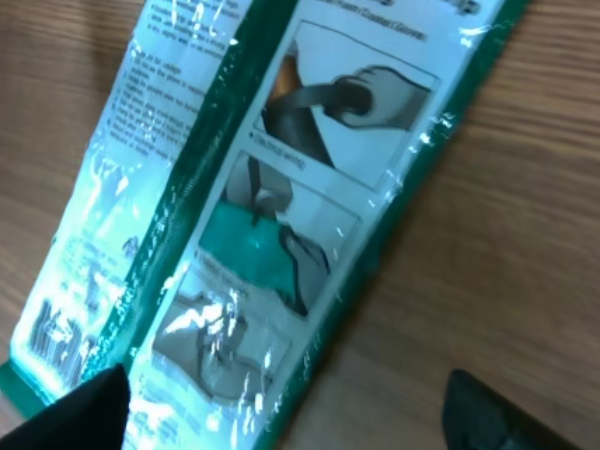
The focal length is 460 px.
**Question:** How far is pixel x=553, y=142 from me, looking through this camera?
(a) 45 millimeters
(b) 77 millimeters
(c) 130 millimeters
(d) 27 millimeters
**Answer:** (c)

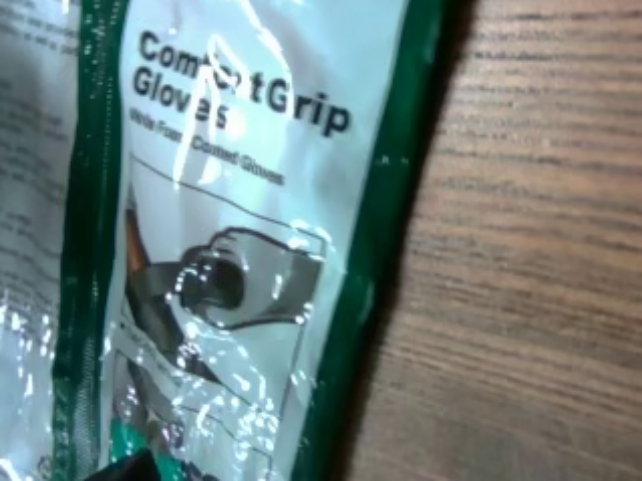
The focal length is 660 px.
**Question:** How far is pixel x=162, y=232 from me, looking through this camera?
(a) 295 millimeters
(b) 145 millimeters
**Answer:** (b)

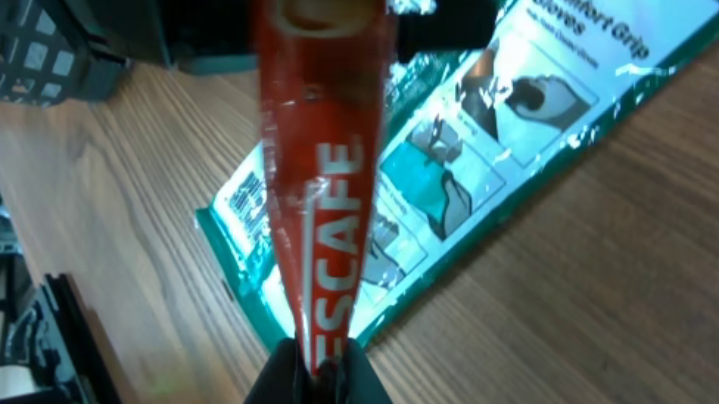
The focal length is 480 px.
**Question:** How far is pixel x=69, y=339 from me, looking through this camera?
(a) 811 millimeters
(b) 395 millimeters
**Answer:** (b)

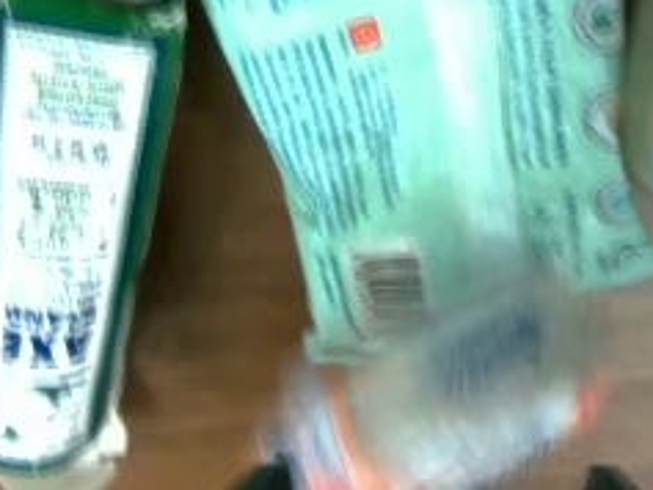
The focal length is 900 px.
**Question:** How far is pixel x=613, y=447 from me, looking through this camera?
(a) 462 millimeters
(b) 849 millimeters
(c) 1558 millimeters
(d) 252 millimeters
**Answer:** (d)

